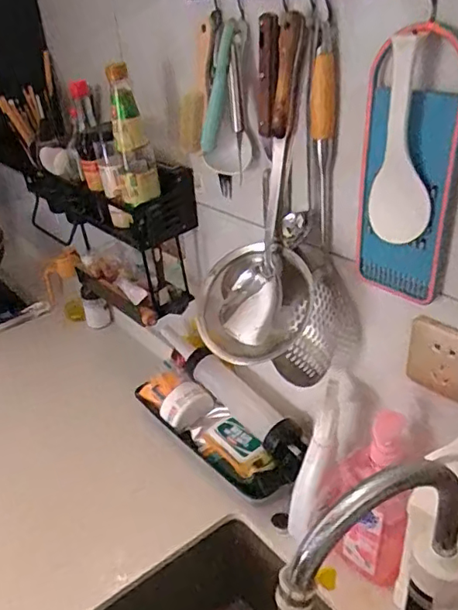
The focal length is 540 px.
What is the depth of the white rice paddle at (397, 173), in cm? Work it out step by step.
Edges: (400, 32), (399, 244)
True size ≈ 20.5 cm
Size in the image = √((400 - 399)² + (244 - 32)²) = 212 px
Distance from the camera = focal length × true size / size in the image = 540 × 20.5 / 212 = 52.2 cm
